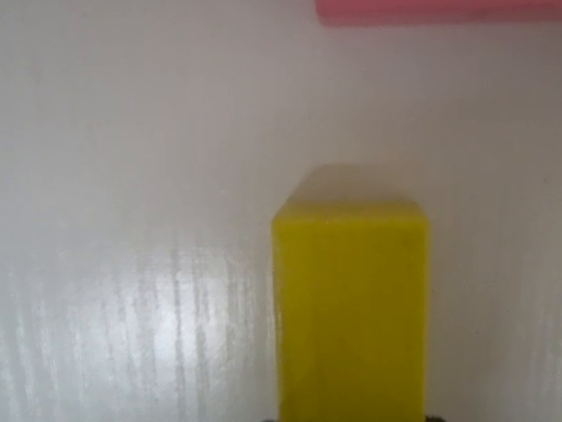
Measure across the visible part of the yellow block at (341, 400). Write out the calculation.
Actual size ≈ 2.6 cm
Edge pixels: (279, 400), (423, 400)
Size in the image = 423 - 279 = 144 px
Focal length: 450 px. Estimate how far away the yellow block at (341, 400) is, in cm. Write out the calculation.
Depth = focal length · actual size / size in the image = 450 · 2.6 / 144 = 8.1 cm
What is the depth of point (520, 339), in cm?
10.3
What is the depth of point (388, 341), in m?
0.08
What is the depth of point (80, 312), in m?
0.10
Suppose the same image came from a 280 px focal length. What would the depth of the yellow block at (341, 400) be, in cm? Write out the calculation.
Depth = focal length · actual size / size in the image = 280 · 2.6 / 144 = 5.1 cm
